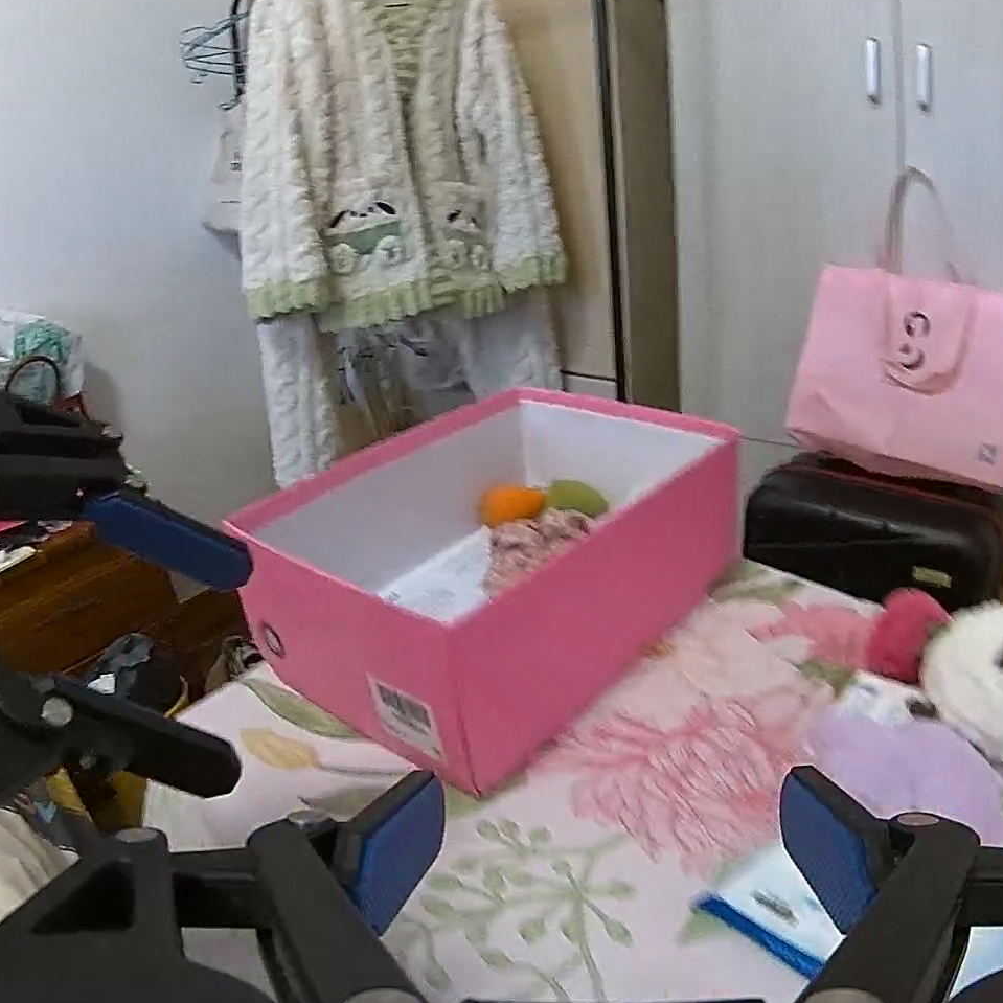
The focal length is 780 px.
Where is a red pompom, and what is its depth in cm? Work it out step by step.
Pixel: (908, 628)
Endpoints: (883, 675), (925, 593)
Size in pixels = √((925 − 883)² + (675 − 593)²) = 92 px
Real size ≈ 5.4 cm
Distance = focal length × real size ÷ size in pixels = 780 × 5.4 ÷ 92 = 45.8 cm
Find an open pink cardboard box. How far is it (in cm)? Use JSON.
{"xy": [578, 591], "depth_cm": 40.3}
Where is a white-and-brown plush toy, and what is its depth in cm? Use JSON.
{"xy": [1002, 669], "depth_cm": 36.1}
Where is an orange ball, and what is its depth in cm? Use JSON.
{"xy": [513, 502], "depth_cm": 60.7}
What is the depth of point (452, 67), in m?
1.035
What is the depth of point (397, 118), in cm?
100.0
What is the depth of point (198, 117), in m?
1.232
